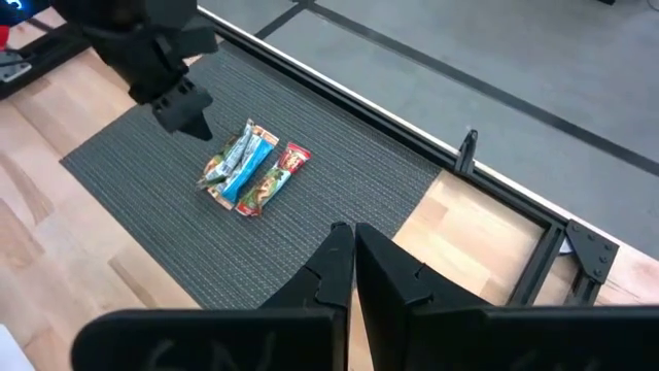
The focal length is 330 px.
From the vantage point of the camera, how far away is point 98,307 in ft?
1.369

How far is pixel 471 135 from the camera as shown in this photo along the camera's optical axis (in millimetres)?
482

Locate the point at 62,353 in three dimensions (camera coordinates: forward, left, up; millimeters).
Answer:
(393, 313, -203)

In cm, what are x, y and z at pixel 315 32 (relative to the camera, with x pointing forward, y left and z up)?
(196.6, 6.7, 88.0)

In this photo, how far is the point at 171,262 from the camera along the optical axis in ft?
1.450

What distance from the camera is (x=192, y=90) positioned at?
0.326m

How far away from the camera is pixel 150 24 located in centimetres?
28.1

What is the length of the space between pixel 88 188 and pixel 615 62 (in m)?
2.392

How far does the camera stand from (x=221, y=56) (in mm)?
635

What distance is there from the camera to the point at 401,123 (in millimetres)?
528

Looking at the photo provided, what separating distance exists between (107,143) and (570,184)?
165.9 centimetres

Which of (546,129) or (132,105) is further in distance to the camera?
(546,129)

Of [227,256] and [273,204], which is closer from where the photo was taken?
[227,256]

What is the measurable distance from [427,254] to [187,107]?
334 mm

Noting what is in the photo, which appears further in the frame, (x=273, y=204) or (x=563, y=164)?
(x=563, y=164)

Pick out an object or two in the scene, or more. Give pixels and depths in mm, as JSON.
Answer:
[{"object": "black frame rail", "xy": [469, 149], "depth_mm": 474}]

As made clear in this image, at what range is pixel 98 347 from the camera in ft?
0.113

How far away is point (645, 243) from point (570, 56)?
107.6 cm
